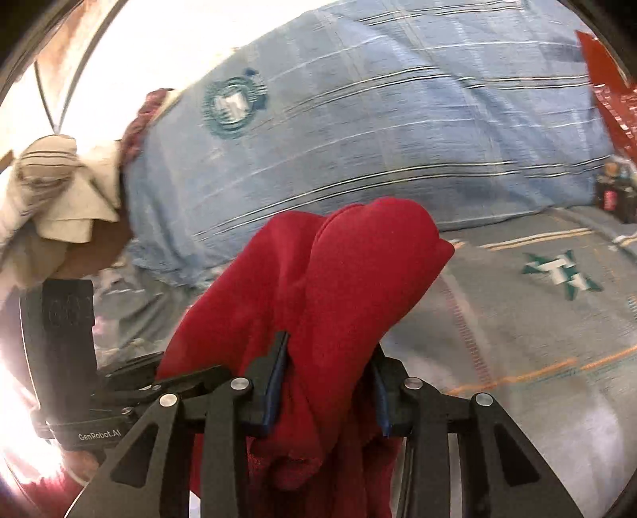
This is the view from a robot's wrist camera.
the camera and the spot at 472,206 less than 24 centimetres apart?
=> no
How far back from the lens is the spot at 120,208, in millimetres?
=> 569
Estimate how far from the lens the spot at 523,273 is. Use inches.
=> 7.8
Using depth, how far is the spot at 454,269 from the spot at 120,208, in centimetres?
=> 88.7
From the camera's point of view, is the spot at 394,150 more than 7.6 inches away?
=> yes
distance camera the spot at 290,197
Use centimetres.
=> 41.0
